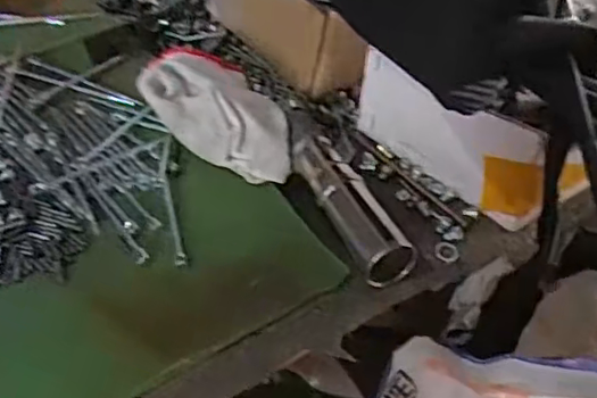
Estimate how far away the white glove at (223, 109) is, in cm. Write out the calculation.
Opposite edges: (151, 61), (286, 180)
True size ≈ 10.2 cm
Size in the image = √((286 - 151)² + (180 - 61)²) = 180 px
Focal length ≈ 660 px
Distance from the camera = focal length × true size / size in the image = 660 × 10.2 / 180 = 37.4 cm
